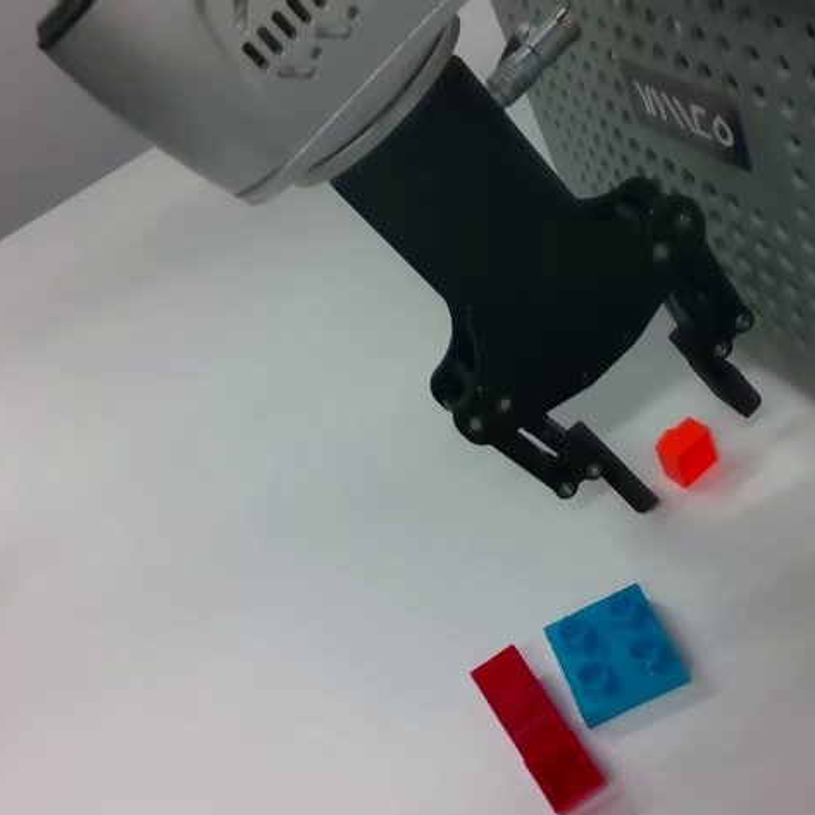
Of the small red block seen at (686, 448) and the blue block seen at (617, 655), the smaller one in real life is the small red block.
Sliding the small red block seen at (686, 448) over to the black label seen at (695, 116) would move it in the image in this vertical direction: up.
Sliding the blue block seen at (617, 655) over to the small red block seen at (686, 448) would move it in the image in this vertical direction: up.
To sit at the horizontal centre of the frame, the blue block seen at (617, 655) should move left.
